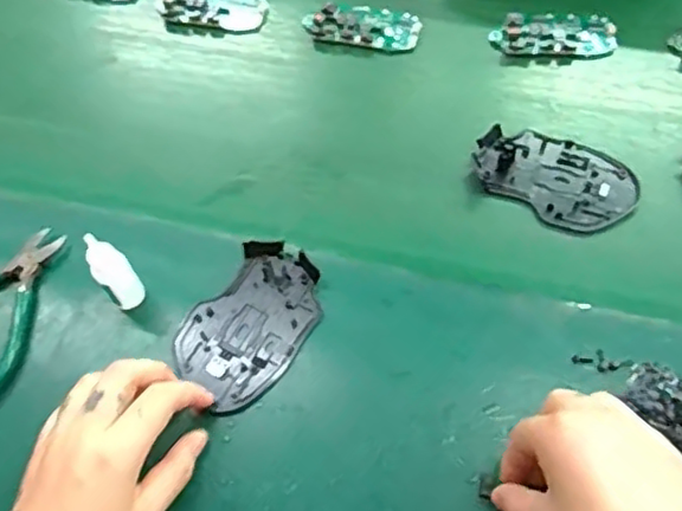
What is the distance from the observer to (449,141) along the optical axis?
21.12 inches

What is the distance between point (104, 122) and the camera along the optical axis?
0.568 m

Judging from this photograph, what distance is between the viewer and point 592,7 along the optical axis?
606 mm

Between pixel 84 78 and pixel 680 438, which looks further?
pixel 84 78

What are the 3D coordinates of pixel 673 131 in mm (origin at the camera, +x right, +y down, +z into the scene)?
(250, -93, 530)

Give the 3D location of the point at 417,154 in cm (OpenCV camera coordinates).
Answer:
(5.8, -7.7, 53.3)

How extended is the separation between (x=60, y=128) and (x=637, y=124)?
453mm

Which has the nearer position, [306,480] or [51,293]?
[306,480]

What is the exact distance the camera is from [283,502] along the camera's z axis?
0.407m

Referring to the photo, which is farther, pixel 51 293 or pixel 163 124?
pixel 163 124

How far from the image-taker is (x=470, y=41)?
0.597 metres

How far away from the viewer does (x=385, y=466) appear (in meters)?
0.410

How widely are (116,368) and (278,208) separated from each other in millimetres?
172

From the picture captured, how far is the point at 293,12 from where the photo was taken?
63.3 cm

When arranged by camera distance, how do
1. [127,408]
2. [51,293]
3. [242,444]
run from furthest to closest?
[51,293] → [242,444] → [127,408]

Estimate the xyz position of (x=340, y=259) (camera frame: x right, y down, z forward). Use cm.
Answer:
(0.0, 0.3, 48.3)

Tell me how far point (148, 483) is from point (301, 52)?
0.378 metres

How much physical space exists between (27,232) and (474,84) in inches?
14.16

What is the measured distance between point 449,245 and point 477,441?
140mm

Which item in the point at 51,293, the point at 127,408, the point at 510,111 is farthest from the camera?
the point at 510,111

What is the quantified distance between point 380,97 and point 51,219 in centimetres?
26.9

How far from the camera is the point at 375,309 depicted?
466mm

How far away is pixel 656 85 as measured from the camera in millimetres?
556
